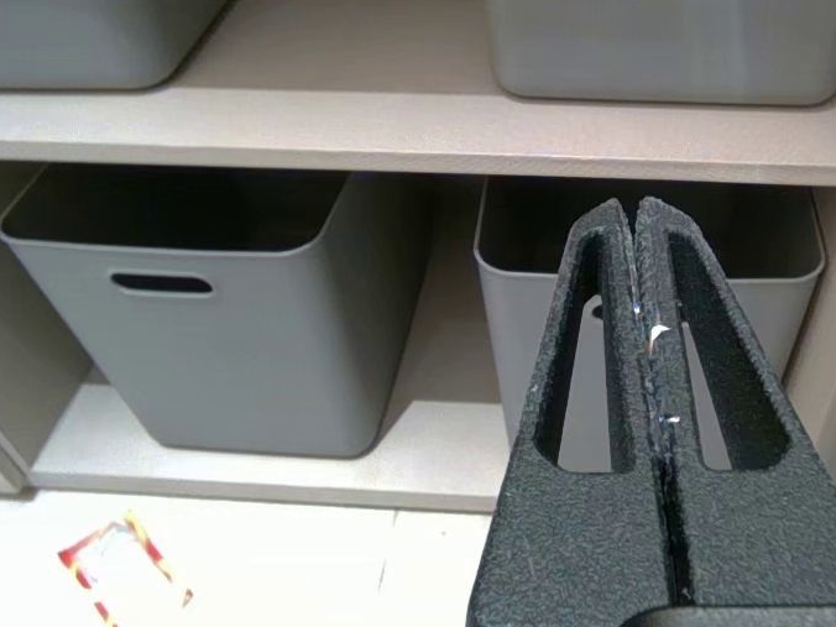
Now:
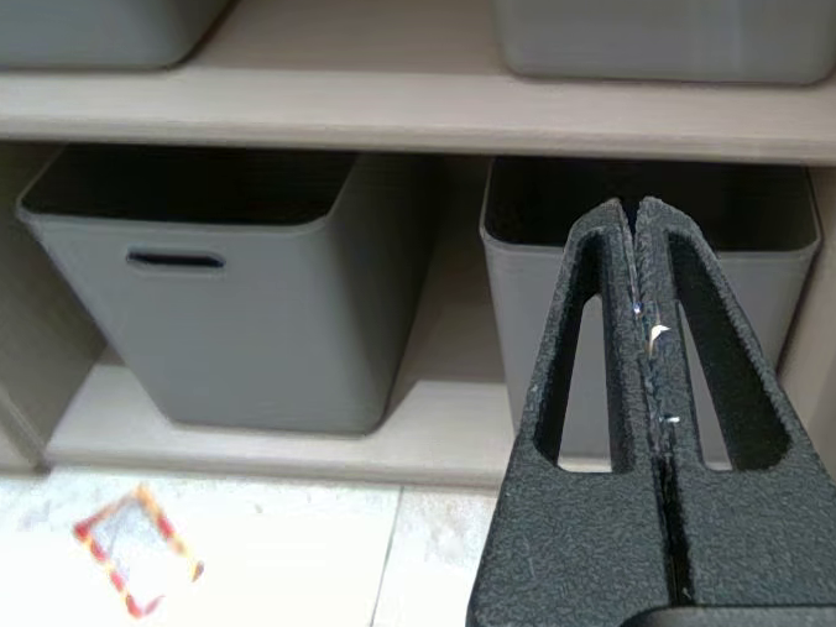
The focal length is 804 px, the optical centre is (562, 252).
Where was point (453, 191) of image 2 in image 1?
[446, 215]
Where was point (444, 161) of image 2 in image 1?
[439, 174]
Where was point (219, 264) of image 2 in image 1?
[206, 287]
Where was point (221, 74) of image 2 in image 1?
[207, 94]
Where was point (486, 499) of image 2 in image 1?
[481, 521]
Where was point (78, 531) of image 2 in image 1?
[63, 556]
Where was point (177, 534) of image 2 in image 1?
[165, 560]
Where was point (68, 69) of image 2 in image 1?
[48, 89]
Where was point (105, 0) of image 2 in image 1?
[85, 19]
